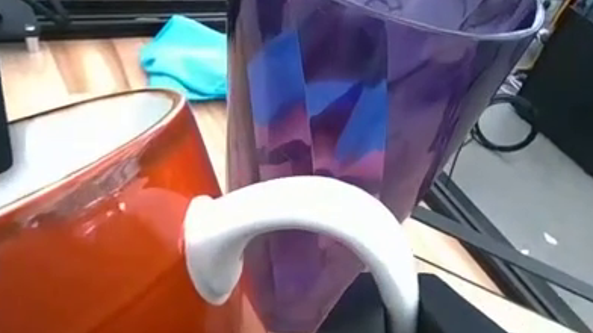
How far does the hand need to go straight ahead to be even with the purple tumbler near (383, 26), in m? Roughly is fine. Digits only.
0.02
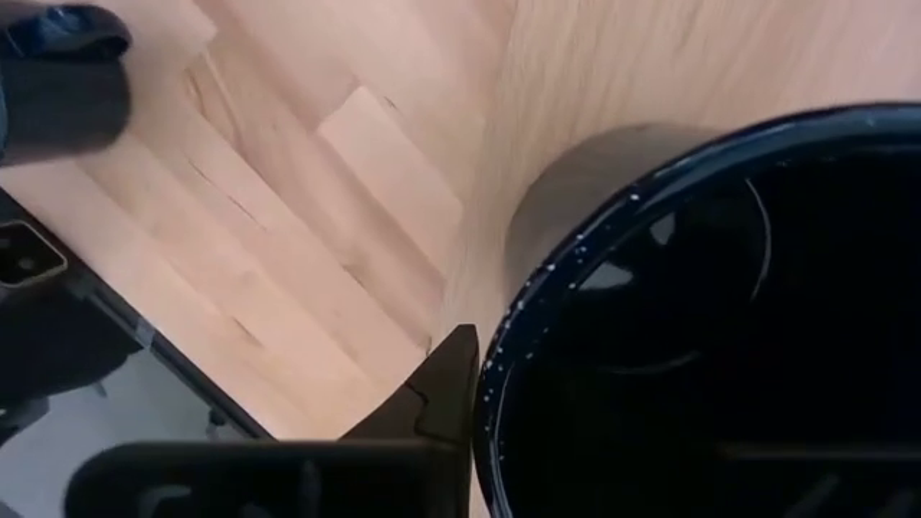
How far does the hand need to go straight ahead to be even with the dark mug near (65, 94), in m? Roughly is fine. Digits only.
0.16
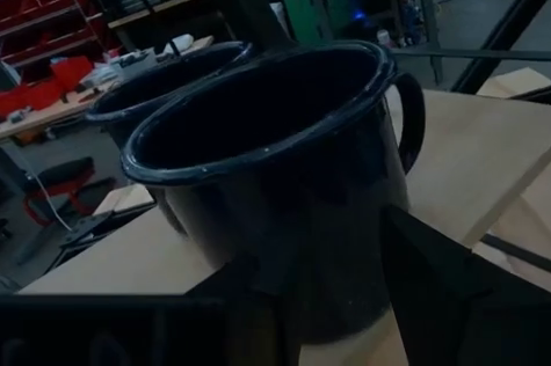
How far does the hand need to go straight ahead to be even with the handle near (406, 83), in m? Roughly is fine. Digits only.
0.06
